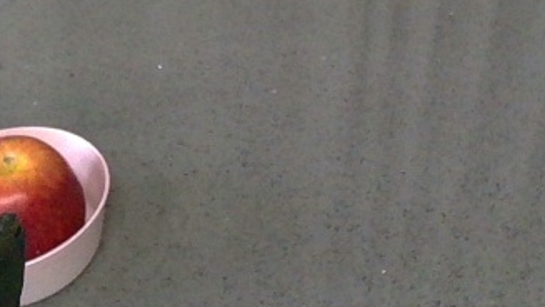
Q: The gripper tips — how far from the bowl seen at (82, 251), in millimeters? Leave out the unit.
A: 294
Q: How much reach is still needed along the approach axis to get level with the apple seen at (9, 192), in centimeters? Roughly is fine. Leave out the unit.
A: 19
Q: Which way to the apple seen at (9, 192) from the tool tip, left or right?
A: left
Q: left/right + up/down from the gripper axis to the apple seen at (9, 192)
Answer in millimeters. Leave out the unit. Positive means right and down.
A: [-130, 151]
